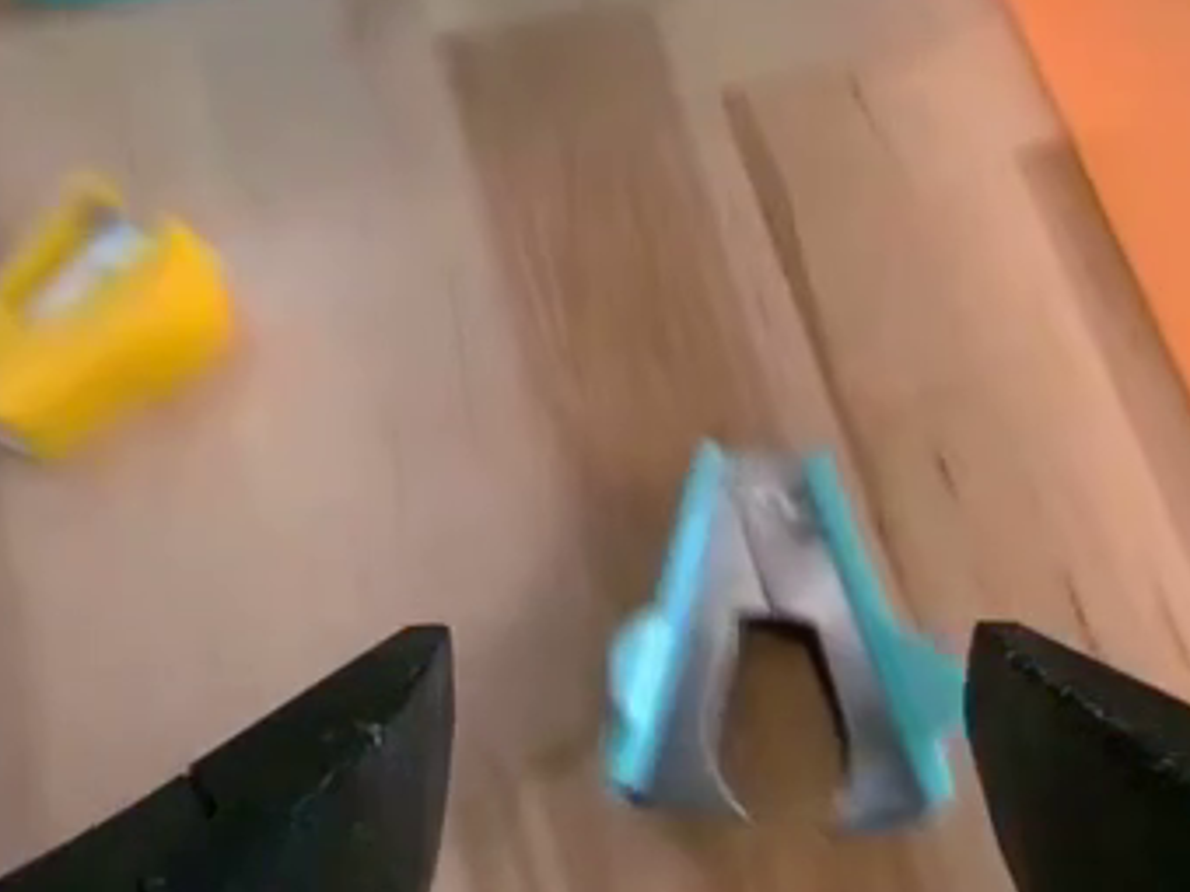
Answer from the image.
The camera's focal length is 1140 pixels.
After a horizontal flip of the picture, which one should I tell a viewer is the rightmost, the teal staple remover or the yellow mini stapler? the yellow mini stapler
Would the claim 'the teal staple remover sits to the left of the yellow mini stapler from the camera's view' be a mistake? yes
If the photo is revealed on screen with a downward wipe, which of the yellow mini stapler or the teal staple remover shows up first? the yellow mini stapler
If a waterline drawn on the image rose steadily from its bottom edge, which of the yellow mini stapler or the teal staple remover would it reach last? the yellow mini stapler
